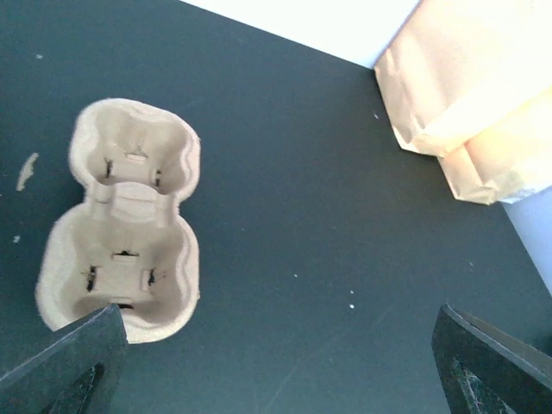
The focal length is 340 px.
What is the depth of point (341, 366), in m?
0.35
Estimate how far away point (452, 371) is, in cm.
8.5
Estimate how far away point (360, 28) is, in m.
0.62
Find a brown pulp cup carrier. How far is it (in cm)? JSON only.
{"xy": [122, 226], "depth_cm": 26.8}
